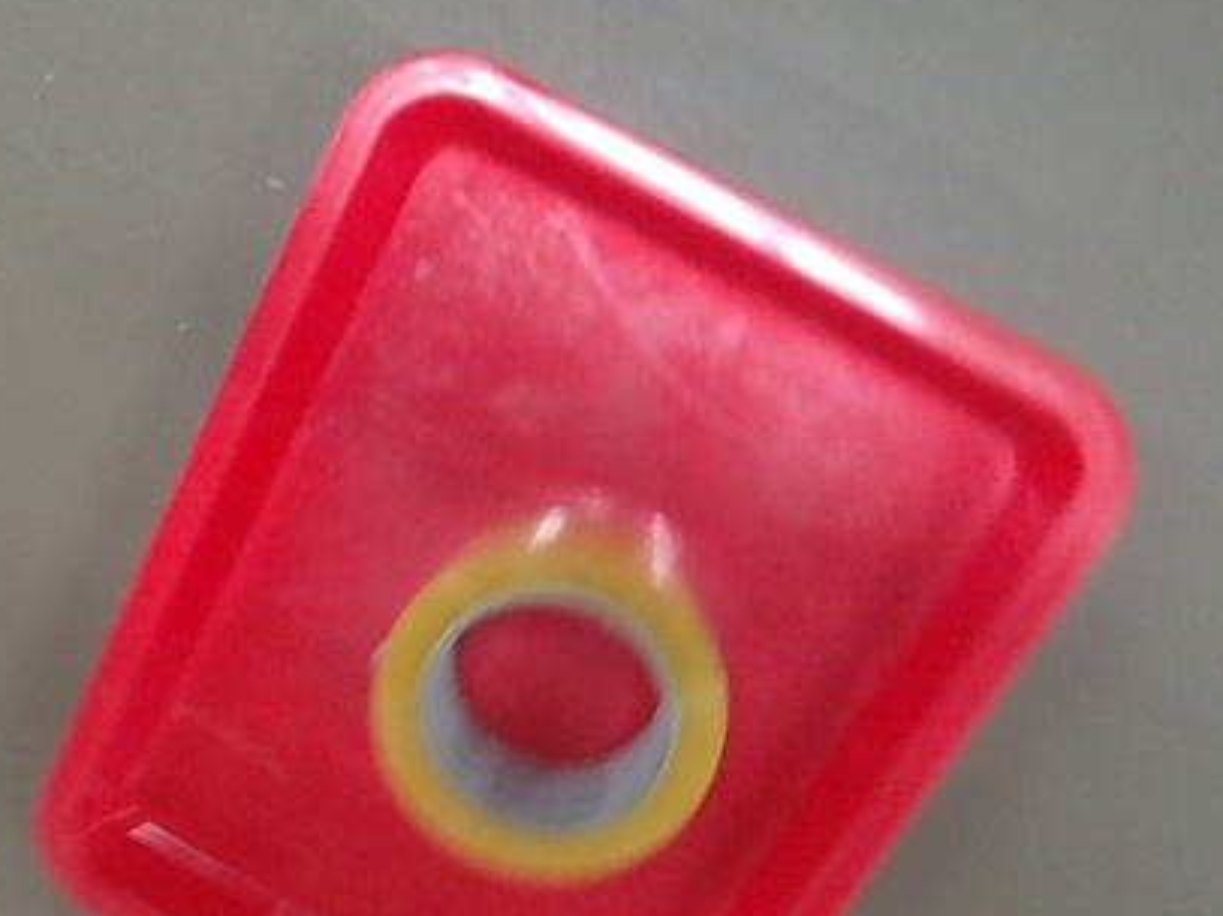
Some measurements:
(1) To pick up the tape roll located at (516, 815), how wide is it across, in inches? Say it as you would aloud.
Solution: Five inches
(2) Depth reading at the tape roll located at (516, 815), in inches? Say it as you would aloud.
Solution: Sixteen inches
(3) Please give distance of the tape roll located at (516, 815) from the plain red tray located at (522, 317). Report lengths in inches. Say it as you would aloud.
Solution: Seven inches
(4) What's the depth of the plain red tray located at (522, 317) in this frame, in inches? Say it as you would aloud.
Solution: Fifteen inches
